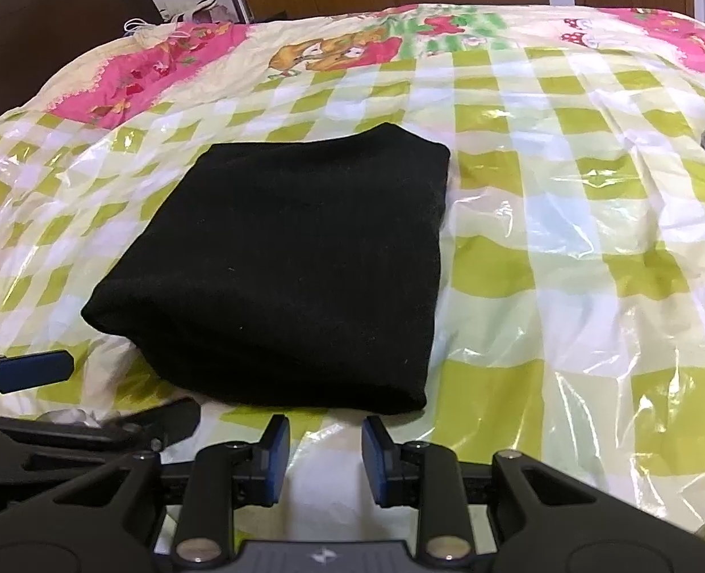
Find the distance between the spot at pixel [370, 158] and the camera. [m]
The camera is 0.324 m from the spot at pixel [370, 158].
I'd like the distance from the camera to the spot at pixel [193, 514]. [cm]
6.0 cm or so.
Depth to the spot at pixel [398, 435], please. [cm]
The spot at pixel [398, 435] sits about 18.7 cm away.
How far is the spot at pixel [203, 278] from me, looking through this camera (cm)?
The camera is 21.5 cm from the spot at pixel [203, 278].
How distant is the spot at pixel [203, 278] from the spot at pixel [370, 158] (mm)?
The distance is about 173 mm.
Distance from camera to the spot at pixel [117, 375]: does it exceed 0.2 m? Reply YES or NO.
YES
